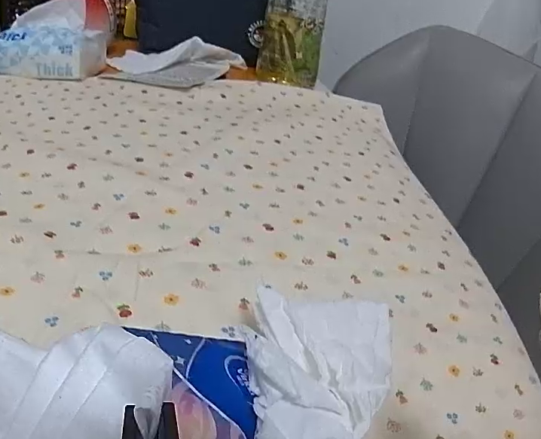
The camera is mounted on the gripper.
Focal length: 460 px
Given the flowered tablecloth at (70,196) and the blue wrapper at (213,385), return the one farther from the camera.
The flowered tablecloth.
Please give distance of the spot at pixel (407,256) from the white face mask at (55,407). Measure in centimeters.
26.0 centimeters.
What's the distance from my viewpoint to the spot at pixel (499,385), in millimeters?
236 millimeters.
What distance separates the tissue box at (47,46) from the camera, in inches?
18.8 inches.
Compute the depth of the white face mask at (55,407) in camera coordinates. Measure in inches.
5.0 inches.
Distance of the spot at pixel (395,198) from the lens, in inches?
15.7 inches.
